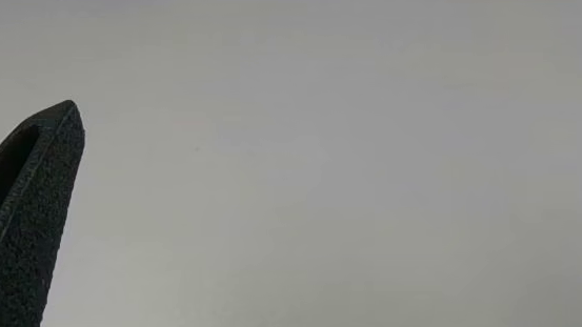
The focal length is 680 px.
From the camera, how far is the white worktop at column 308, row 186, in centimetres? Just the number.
30.0
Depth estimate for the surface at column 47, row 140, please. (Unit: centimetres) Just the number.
10.4
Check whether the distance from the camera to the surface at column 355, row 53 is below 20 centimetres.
No.
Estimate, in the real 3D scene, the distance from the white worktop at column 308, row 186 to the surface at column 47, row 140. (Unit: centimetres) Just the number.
20.1
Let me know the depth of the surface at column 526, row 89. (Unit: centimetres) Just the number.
34.6
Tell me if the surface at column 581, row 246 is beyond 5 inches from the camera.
Yes.
